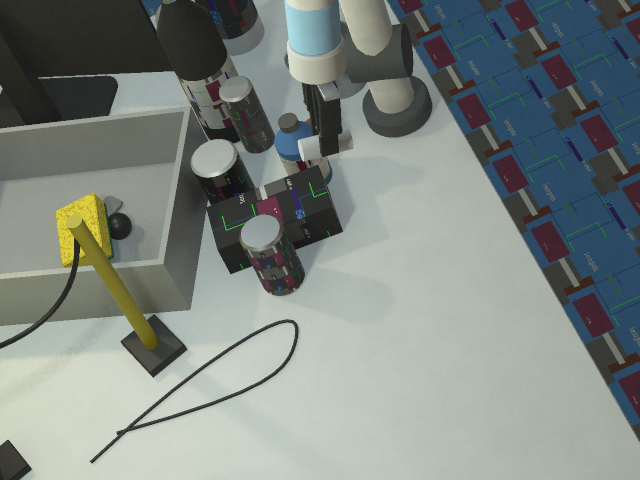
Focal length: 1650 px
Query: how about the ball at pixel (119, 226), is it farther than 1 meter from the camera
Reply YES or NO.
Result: YES.
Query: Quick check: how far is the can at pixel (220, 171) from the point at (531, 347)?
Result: ~0.54 meters
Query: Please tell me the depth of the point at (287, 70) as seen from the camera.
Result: It's about 2.70 meters away.
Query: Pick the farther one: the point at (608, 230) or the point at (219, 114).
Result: The point at (608, 230) is farther.
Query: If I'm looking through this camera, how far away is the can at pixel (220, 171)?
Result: Depth: 2.46 meters.
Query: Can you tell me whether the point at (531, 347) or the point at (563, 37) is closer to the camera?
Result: The point at (531, 347), by the look of it.
